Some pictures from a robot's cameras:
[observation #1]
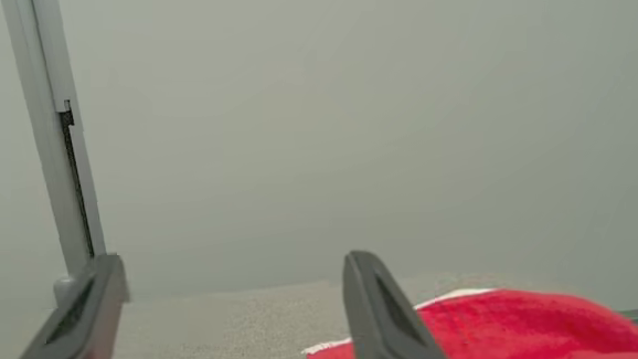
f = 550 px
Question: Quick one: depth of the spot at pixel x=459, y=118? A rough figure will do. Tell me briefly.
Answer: The spot at pixel x=459, y=118 sits about 81 centimeters away.

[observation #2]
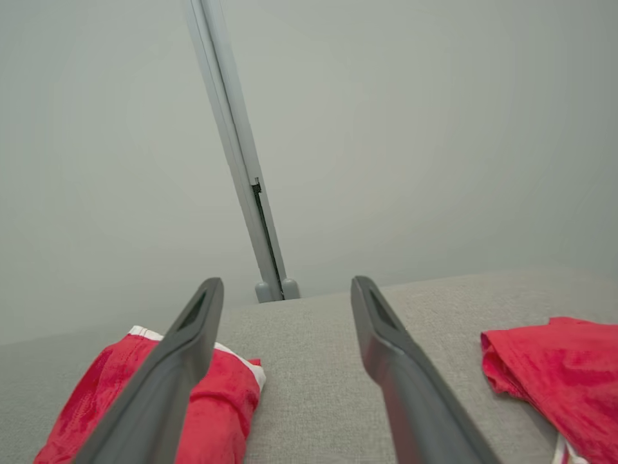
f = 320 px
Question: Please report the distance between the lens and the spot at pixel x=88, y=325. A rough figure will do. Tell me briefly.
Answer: 87 centimeters from the camera.

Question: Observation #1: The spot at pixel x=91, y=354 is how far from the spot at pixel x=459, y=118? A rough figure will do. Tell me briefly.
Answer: About 78 centimeters.

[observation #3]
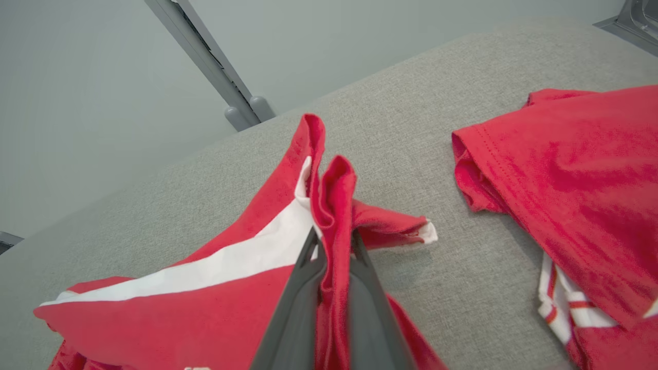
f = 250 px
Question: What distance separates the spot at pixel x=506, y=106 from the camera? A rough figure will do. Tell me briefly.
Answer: Looks like 21 centimeters.

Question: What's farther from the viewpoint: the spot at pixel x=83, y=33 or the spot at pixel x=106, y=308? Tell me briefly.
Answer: My answer is the spot at pixel x=83, y=33.

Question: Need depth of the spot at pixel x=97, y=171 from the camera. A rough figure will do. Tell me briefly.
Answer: Its depth is about 70 centimeters.

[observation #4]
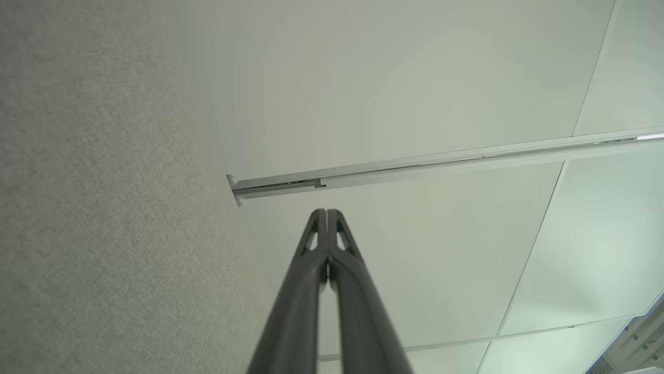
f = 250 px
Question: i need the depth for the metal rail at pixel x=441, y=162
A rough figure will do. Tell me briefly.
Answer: That's 75 centimeters.

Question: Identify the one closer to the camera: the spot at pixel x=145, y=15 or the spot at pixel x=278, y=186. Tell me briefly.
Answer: The spot at pixel x=145, y=15 is closer.

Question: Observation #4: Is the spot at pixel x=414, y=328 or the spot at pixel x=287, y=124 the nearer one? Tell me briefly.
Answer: The spot at pixel x=287, y=124 is the nearer one.

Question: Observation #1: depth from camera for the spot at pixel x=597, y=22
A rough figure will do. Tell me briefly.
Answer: It's roughly 81 centimeters from the lens.

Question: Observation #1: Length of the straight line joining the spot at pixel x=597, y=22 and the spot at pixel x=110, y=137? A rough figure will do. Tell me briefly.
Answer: Looks like 67 centimeters.

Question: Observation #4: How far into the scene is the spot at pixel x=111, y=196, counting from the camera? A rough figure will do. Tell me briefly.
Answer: 17 centimeters or so.

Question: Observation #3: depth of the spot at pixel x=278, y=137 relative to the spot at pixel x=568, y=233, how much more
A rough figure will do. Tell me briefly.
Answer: The spot at pixel x=278, y=137 is 17 centimeters farther back.

